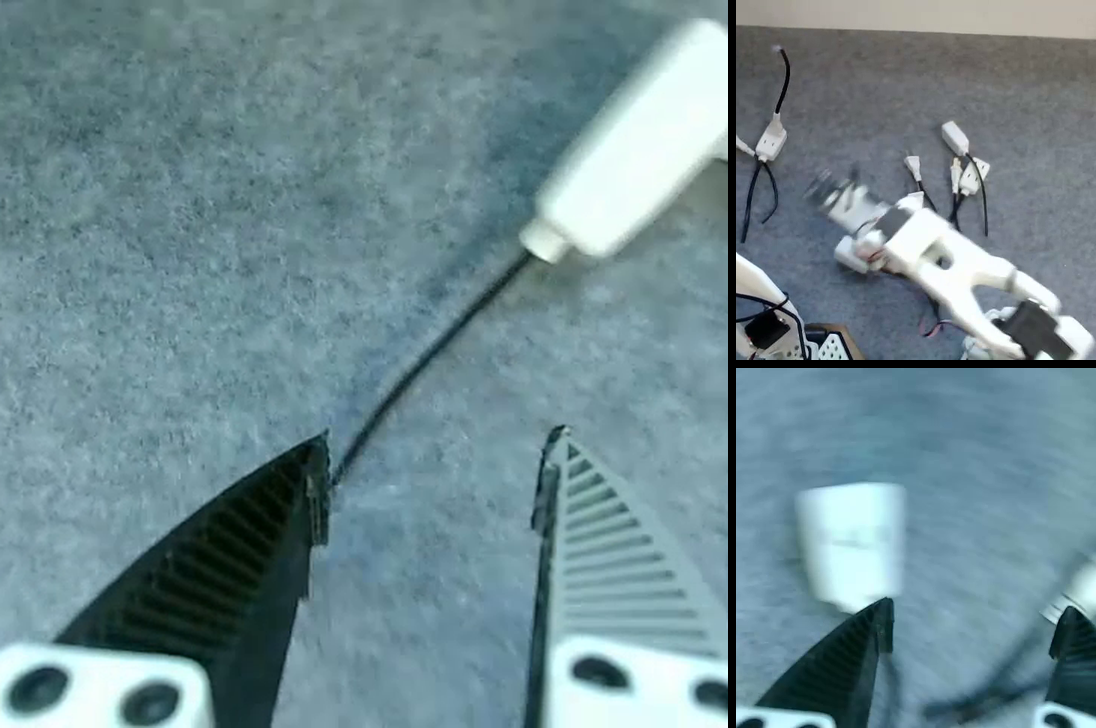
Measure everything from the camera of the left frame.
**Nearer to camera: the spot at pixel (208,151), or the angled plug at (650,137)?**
angled plug at (650,137)

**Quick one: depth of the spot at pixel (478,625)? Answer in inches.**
8.3

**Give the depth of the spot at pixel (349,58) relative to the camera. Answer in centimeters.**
18.7

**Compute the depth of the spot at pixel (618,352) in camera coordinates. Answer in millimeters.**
185

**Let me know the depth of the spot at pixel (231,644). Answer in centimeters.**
8.6

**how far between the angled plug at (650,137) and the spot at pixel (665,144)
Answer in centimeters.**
0.3

